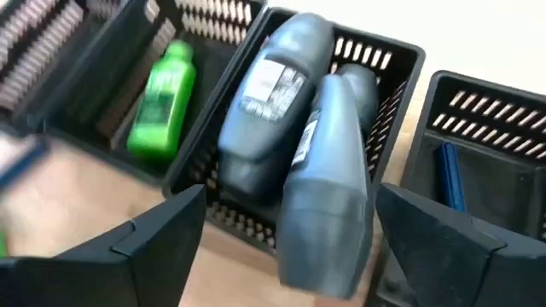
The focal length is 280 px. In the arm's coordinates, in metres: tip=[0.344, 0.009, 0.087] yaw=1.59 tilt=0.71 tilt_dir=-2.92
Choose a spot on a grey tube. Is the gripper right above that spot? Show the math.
Grey tube: pixel (328, 178)
Going straight down, the gripper lands at: (300, 205)
Gap right in the picture ≈ 0.013 m
Gap up in the picture ≈ 0.011 m
Picture right, in the arm's axes = (cos(yaw), sin(yaw)) = (cos(1.59), sin(1.59)) = (-0.019, 1.000)
Picture up, in the arm's axes = (-sin(yaw), cos(yaw)) = (-1.000, -0.019)
Move = gap right * picture right + gap up * picture up = 0.013 * (-0.019, 1.000) + 0.011 * (-1.000, -0.019) = (-0.011, 0.013) m
Goal = tip + move = (0.344, 0.009) + (-0.011, 0.013) = (0.333, 0.022) m
Length of the move = sqrt((-0.011)^2 + 0.013^2) = 0.017 m
Lined up (within 0.02 m)? 0.017 < 0.02, so yes
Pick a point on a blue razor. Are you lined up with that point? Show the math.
Blue razor: pixel (450, 174)
Going straight down, the gripper lands at: (300, 205)
Gap right in the picture ≈ 0.099 m
Gap up in the picture ≈ 0.031 m
Picture right, in the arm's axes = (cos(yaw), sin(yaw)) = (cos(1.59), sin(1.59)) = (-0.019, 1.000)
Picture up, in the arm's axes = (-sin(yaw), cos(yaw)) = (-1.000, -0.019)
Move = gap right * picture right + gap up * picture up = 0.099 * (-0.019, 1.000) + 0.031 * (-1.000, -0.019) = (-0.033, 0.098) m
Goal = tip + move = (0.344, 0.009) + (-0.033, 0.098) = (0.311, 0.107) m
Length of the move = sqrt((-0.033)^2 + 0.098^2) = 0.103 m
Lined up (within 0.02 m)? 0.103 >= 0.02, so no
